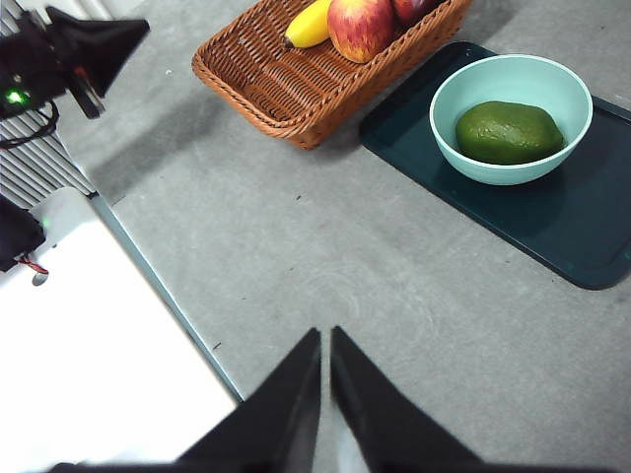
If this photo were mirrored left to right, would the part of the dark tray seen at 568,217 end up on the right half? no
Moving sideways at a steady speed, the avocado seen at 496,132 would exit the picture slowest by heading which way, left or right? left
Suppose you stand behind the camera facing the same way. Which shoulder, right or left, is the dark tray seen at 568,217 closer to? right
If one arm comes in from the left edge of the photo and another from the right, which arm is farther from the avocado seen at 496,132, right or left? left
